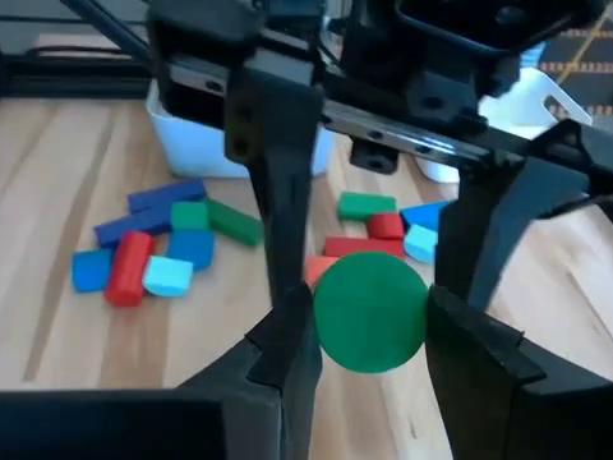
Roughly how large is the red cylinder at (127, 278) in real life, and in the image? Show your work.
True span: about 6.6 cm
Edges: (120, 307), (139, 233)
Apparent span = sqrt((139 - 120)^2 + (307 - 233)^2) = 76 px
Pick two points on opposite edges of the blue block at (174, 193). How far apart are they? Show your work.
True span: about 7.3 cm
Edges: (129, 203), (203, 188)
Apparent span = sqrt((203 - 129)^2 + (203 - 188)^2) = 76 px
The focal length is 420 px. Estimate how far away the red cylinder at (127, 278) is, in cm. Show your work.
Distance = focal length * true span / apparent span = 420 * 6.6 / 76 = 36.5 cm
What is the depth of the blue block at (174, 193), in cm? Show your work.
Distance = focal length * true span / apparent span = 420 * 7.3 / 76 = 40.3 cm
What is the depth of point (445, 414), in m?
0.088
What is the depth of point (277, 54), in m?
0.136
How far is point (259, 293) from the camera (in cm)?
37.6
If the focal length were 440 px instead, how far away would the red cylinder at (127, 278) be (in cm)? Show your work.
Distance = focal length * true span / apparent span = 440 * 6.6 / 76 = 38.2 cm
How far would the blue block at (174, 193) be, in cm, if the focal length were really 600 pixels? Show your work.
Distance = focal length * true span / apparent span = 600 * 7.3 / 76 = 57.6 cm
